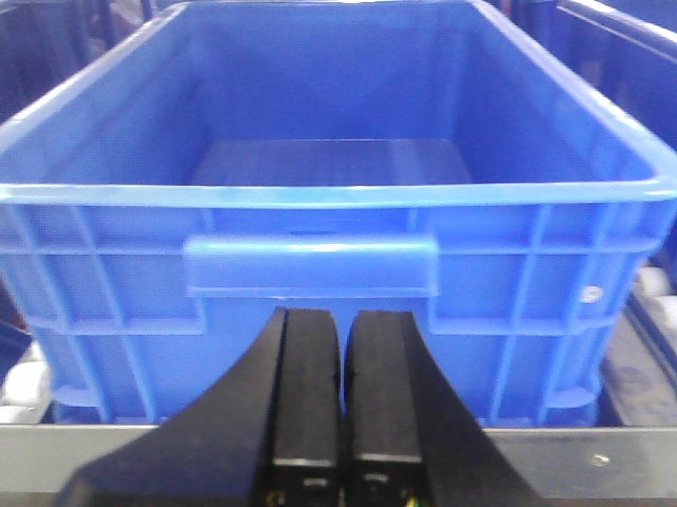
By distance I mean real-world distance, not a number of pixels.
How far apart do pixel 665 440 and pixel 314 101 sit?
466mm

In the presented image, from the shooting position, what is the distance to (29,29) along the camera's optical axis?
569 mm

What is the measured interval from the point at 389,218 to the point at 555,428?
161 mm

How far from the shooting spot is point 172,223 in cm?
22.1

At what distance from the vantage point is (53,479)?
0.277m

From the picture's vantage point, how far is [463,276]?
0.777ft

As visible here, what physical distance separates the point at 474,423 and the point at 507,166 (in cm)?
36.6

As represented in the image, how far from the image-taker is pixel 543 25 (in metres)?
0.596

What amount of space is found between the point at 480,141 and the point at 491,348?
0.277m

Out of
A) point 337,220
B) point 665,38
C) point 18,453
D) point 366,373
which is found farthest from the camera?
point 665,38

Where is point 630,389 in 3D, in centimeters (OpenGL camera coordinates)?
(17.7, -9.3, -30.6)

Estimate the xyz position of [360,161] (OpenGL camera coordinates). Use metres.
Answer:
(0.038, 0.077, -0.580)

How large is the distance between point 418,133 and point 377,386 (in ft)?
1.808

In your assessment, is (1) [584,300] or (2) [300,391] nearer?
(2) [300,391]

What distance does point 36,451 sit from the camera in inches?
10.91

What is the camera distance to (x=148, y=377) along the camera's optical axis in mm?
277

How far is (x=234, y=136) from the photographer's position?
0.633 m

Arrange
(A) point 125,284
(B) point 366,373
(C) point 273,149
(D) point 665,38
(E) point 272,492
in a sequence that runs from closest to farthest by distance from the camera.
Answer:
(E) point 272,492 < (B) point 366,373 < (A) point 125,284 < (D) point 665,38 < (C) point 273,149

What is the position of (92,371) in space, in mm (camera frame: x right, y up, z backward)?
(-122, -74, -275)

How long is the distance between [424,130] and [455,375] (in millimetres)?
393

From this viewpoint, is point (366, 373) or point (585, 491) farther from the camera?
point (585, 491)

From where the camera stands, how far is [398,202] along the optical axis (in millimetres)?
204

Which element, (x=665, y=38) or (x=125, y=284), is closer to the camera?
(x=125, y=284)
